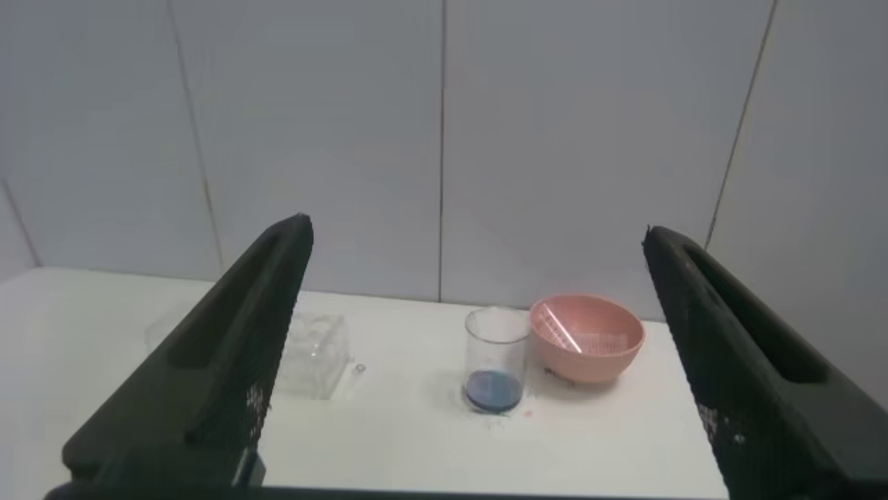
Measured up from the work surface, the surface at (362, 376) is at 0.0 cm.
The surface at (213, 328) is 35.8 cm above the work surface.
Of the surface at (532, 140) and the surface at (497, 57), the surface at (532, 140) is lower.
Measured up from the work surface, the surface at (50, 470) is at 0.0 cm.
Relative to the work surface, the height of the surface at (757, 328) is 35.6 cm.
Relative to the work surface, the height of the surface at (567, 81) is 36.4 cm.
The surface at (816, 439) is 35.4 cm above the work surface.
